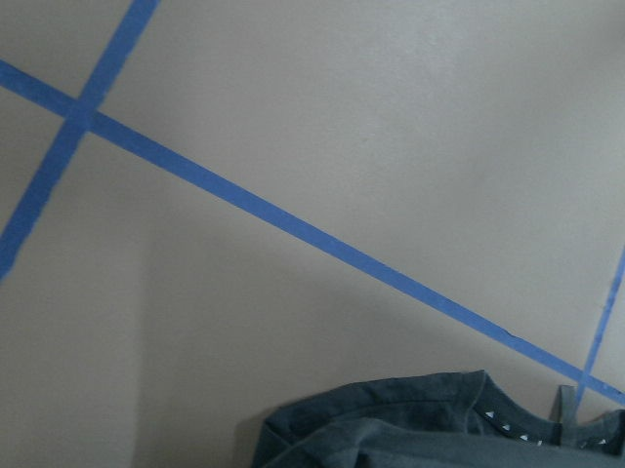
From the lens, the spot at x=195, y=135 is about 24cm away.
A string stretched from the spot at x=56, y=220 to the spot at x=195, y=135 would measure 8cm.
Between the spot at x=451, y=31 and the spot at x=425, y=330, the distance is 21cm.
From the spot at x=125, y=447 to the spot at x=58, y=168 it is 15cm.
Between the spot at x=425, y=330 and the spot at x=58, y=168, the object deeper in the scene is the spot at x=425, y=330.
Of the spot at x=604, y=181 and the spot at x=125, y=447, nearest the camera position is the spot at x=125, y=447.
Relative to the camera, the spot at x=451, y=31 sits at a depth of 32cm.
